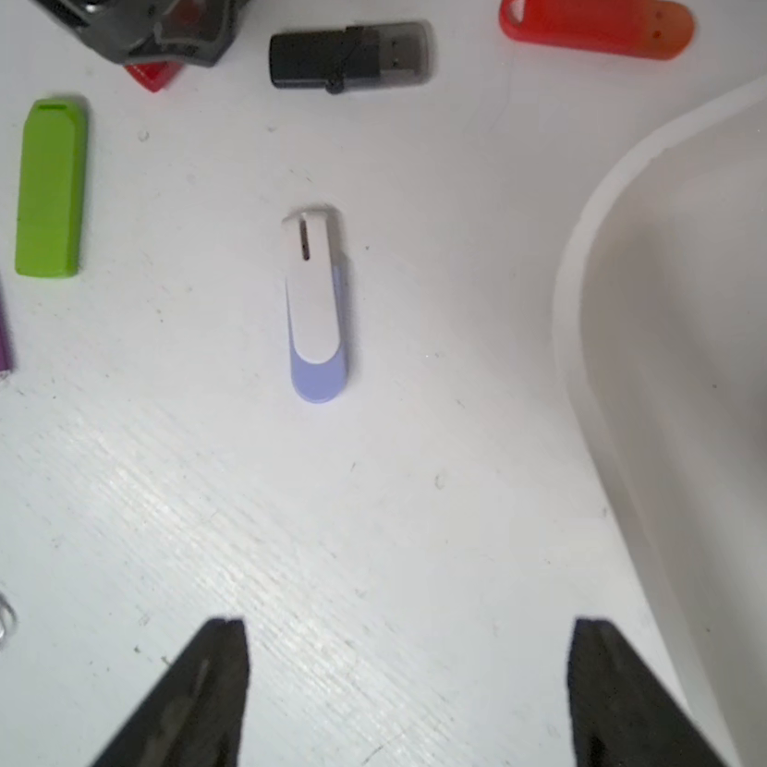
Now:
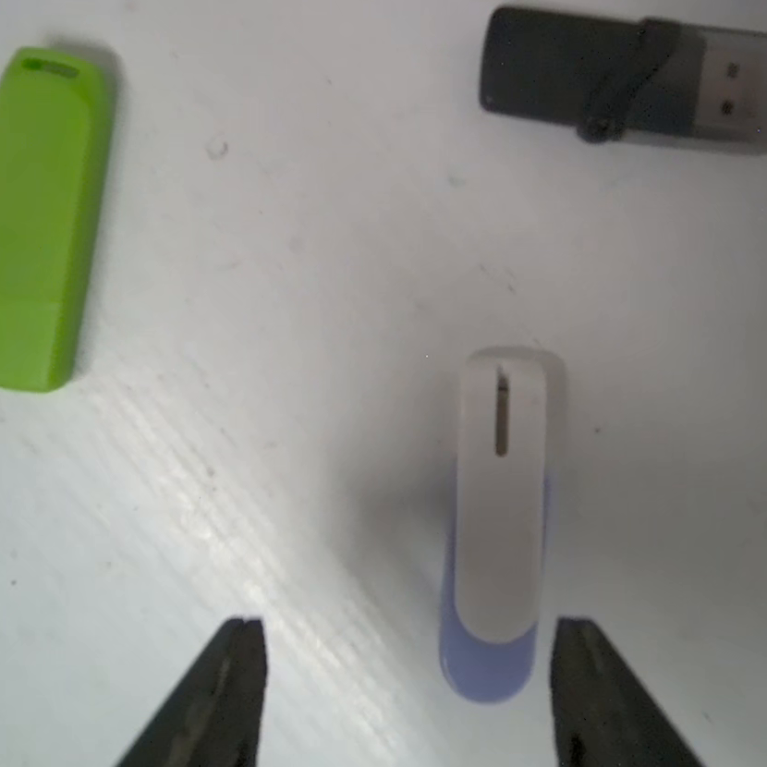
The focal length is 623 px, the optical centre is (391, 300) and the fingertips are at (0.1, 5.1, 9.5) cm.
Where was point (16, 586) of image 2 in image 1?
[55, 399]
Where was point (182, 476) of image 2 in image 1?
[143, 316]
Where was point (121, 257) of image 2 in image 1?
[98, 201]
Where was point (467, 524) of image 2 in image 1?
[294, 300]
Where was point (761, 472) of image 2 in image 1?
[456, 250]
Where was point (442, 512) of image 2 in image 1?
[283, 300]
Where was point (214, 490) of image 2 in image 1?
[161, 321]
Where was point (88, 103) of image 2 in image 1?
[73, 120]
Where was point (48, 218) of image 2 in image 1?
[57, 181]
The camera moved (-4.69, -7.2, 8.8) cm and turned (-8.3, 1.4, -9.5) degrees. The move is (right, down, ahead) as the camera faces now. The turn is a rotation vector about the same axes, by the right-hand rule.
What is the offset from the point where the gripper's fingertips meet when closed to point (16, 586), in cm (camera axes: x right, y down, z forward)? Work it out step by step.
Same point in image 1: (55, 399)
Lens distortion: small
Corrected for the turn = (55, 399) rotated by (8.3, -1.4, 9.5) degrees = (33, 251)
Parallax in y = 251 - 586 = -335 px
Pixels from centre = 251 - 300 = -49 px
Depth = (focal length · move down - pixels from centre · move ahead) / parallax = (623 · (-7.2) - (-49) · 8.8) / (-335) = (-4485.6 - (-431.2)) / (-335) = -4054.4 / (-335) = 12.1 cm
Right of the camera ≈ -7.3 cm
Down from the camera ≈ 5.2 cm
Offset = (right, down, depth) - fingertips = (-7.3, 5.2, 12.1) - (0.1, 5.1, 9.5) = (-7.4, 0.1, 2.6) cm
Between the fingers? no
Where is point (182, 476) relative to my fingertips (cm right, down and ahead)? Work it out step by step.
Same point in image 1: (143, 316)
Lens distortion: small
Corrected for the turn = (143, 316) rotated by (8.3, -1.4, 9.5) degrees = (131, 182)
Parallax in y = 182 - 476 = -294 px
Pixels from centre = 182 - 300 = -118 px
Depth = (focal length · move down - pixels from centre · move ahead) / parallax = (623 · (-7.2) - (-118) · 8.8) / (-294) = (-4485.6 - (-1038.4)) / (-294) = -3447.2 / (-294) = 11.7 cm
Right of the camera ≈ -3.9 cm
Down from the camera ≈ 3.1 cm
Offset = (right, down, depth) - fingertips = (-3.9, 3.1, 11.7) - (0.1, 5.1, 9.5) = (-4.0, -2.0, 2.2) cm
Between the fingers? no
